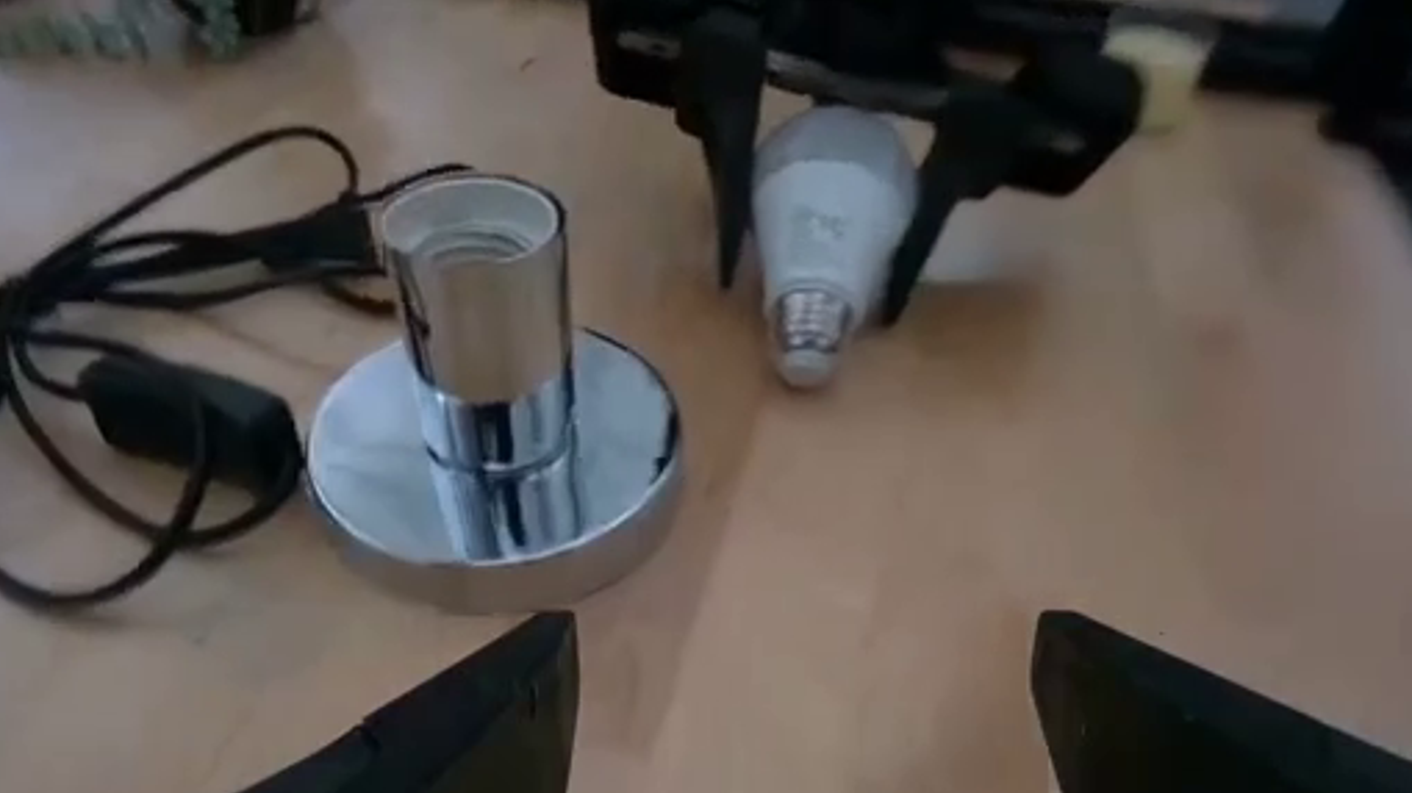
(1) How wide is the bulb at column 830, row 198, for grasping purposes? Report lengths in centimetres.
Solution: 4.6
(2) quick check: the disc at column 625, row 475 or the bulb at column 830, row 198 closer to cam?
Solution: disc
